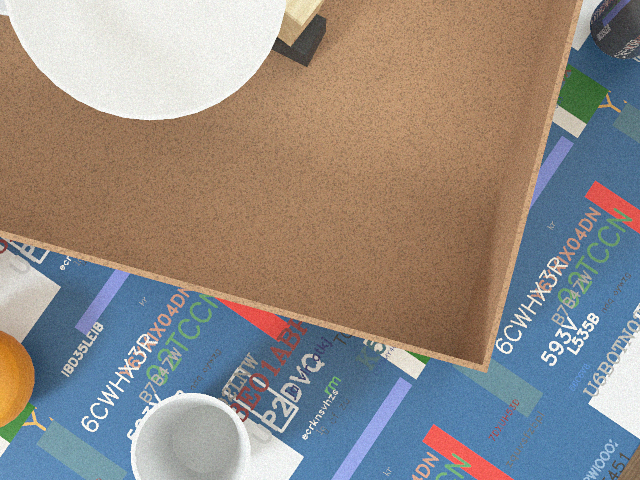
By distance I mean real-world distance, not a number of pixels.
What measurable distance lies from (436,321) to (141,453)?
24.4cm

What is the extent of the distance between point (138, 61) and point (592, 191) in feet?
1.20

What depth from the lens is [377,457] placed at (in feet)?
2.28

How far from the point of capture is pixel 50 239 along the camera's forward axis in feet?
2.32

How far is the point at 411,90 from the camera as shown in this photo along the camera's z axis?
2.361 ft

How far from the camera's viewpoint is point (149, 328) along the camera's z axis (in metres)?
0.70

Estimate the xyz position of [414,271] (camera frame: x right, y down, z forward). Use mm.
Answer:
(74, 25, 706)

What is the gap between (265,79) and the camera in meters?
0.72

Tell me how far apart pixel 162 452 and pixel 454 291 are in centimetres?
25.4

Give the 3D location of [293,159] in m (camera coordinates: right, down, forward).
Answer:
(-0.021, -0.064, 0.714)

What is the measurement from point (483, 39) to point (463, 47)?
17 mm

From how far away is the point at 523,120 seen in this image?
0.69m

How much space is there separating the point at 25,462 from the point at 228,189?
0.861 feet

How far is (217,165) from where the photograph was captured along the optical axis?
714 mm

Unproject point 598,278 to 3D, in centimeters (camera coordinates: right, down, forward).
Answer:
(21.9, 3.0, 70.9)

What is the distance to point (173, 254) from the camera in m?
0.71

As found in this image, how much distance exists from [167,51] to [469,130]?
24.3 centimetres

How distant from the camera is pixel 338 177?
71.3 cm
